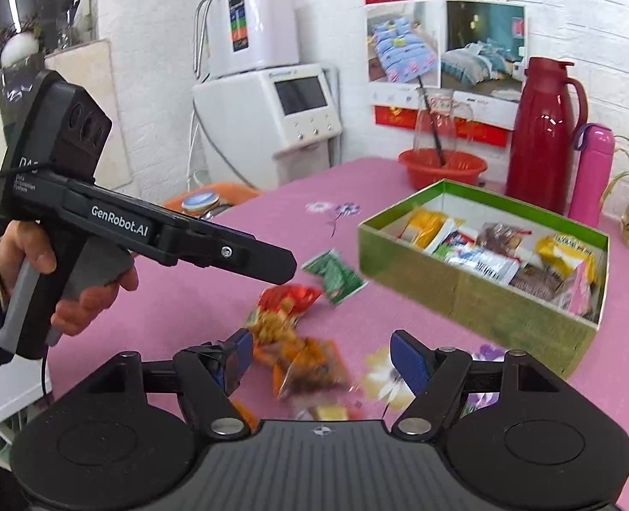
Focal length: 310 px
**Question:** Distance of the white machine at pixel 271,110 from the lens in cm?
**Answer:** around 71.3 cm

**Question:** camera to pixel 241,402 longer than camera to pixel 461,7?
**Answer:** no

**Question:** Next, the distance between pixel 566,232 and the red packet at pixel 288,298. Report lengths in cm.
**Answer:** around 36.9 cm

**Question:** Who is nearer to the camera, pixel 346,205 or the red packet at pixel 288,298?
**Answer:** the red packet at pixel 288,298

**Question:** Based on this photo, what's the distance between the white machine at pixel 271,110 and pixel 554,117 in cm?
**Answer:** around 61.9 cm

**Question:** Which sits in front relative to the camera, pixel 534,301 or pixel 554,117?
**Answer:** pixel 534,301

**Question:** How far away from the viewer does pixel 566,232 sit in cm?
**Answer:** around 32.9 cm

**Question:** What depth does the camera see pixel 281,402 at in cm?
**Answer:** around 24.7 cm

